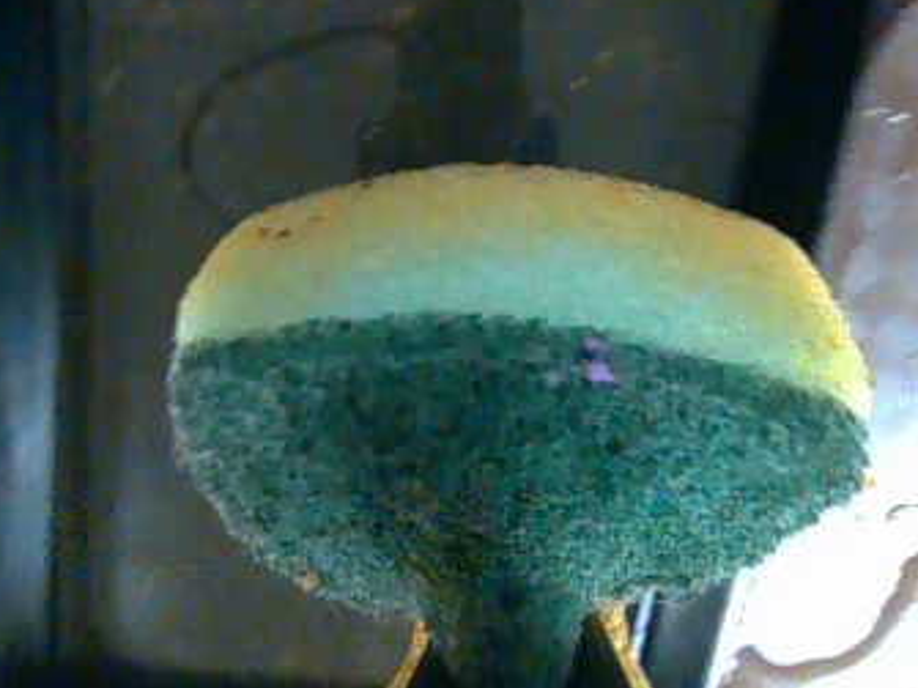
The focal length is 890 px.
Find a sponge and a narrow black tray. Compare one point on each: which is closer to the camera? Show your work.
Sponge: pixel (522, 398), depth ≈ 7.1 cm
Narrow black tray: pixel (242, 12), depth ≈ 21.2 cm
Depths: 7.1 < 21.2
Closer to the camera: sponge
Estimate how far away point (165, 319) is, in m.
0.233
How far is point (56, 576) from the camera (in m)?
0.250
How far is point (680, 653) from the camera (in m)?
0.259
